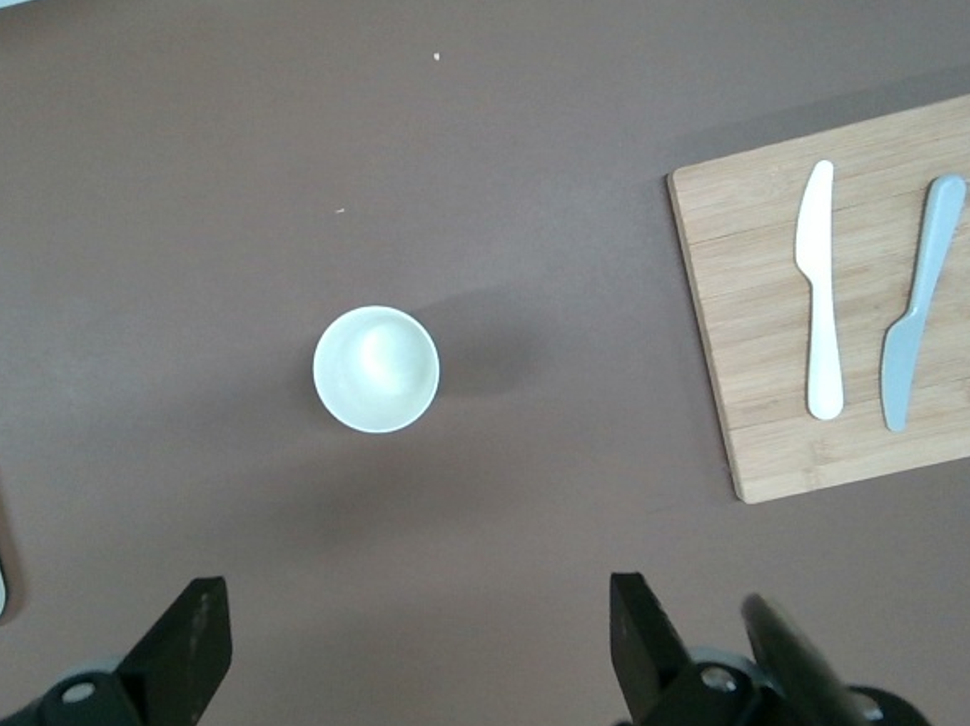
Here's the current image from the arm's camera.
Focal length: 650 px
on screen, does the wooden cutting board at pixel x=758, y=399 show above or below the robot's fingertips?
above

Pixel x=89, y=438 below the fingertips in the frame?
no

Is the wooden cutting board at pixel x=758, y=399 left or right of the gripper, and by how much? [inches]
right: 8.5

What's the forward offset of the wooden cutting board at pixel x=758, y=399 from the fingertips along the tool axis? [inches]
10.8

